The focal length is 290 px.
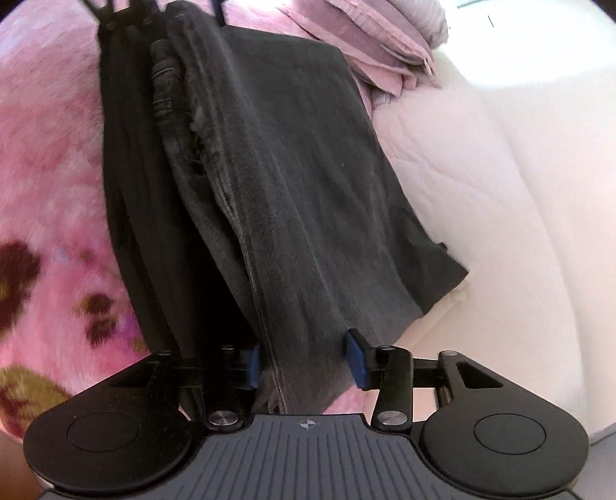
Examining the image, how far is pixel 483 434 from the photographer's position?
45 mm

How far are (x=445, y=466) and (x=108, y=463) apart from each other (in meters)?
0.062

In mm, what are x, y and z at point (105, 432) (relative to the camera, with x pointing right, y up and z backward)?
(-44, -35, -41)

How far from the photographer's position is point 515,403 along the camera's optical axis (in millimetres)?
51

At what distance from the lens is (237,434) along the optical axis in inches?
1.98

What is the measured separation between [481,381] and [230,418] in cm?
6.9

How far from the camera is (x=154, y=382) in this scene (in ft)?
0.212

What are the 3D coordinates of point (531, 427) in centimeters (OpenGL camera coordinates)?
(4.9, -3.6, -4.3)

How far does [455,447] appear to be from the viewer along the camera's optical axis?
43mm

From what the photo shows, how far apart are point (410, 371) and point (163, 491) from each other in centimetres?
7.3

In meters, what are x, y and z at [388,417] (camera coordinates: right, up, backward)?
(0.017, -0.034, -0.057)

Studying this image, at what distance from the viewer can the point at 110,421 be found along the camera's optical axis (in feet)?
0.147

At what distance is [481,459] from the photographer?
0.039 meters

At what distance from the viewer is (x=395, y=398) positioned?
65mm

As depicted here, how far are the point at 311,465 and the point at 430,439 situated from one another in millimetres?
24

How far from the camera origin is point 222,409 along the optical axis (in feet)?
0.191

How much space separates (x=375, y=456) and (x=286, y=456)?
1.7 cm

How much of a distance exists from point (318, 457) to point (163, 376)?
0.049 metres
